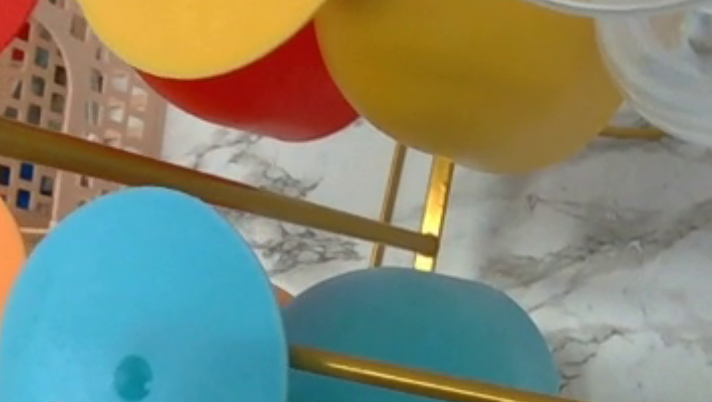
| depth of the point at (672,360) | 43.9 centimeters |
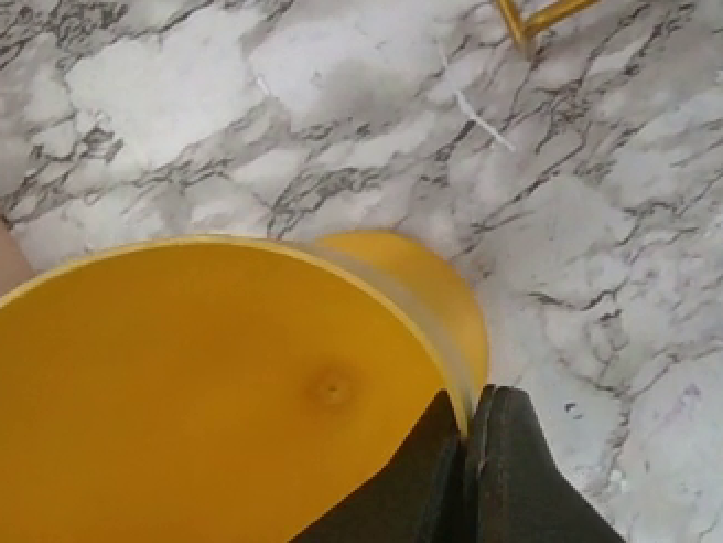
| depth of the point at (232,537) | 18.4 centimeters |
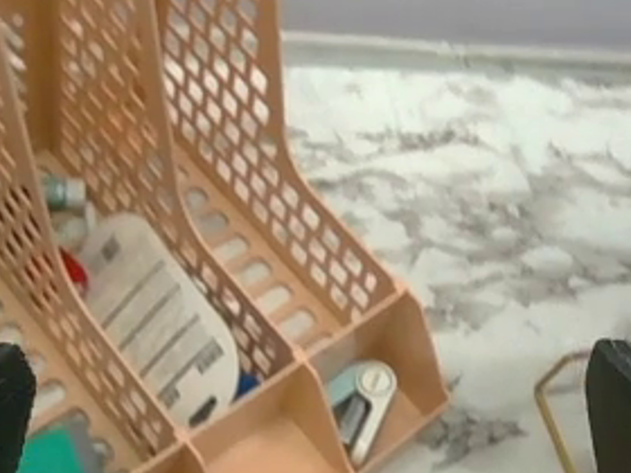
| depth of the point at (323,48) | 81.4 centimeters |
